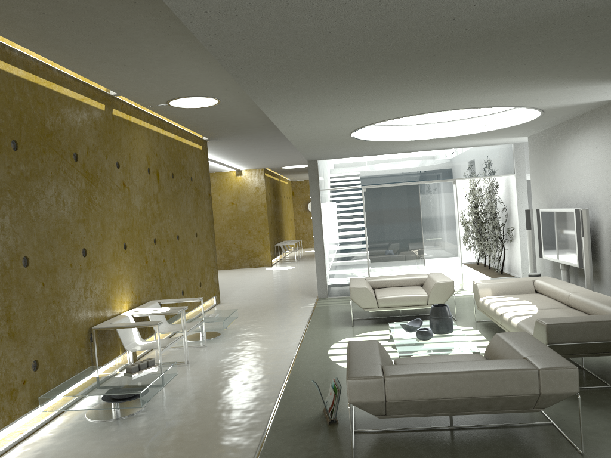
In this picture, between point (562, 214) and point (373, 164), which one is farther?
point (373, 164)

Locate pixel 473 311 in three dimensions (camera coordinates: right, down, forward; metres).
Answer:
(2.54, 1.25, 8.01)

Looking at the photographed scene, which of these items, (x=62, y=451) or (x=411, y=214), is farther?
(x=411, y=214)

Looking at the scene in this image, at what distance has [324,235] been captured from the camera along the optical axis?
10.3 metres

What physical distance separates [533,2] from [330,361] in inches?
167

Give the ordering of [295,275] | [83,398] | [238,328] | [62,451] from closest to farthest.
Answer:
1. [62,451]
2. [83,398]
3. [238,328]
4. [295,275]

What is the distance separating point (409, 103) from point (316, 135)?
6.37 feet

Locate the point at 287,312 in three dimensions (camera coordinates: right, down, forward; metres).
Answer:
(-0.30, 1.44, 9.10)

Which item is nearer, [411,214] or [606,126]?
[606,126]

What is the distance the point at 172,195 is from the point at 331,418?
523 centimetres

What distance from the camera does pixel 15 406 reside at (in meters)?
4.27

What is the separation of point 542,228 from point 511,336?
450cm

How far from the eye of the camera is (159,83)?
19.9ft

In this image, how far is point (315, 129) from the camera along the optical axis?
6.53 metres

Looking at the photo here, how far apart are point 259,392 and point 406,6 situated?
3.71 m

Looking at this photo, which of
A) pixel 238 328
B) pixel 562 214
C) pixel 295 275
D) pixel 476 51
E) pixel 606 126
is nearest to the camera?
pixel 476 51

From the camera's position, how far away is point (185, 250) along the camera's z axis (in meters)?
8.86

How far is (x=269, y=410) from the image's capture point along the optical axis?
4.58 metres

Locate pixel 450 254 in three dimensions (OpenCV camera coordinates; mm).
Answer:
(2775, 496, 10106)

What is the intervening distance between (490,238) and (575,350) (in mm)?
6239

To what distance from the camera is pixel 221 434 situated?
415cm

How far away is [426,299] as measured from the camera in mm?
7474

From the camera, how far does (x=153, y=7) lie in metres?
3.95
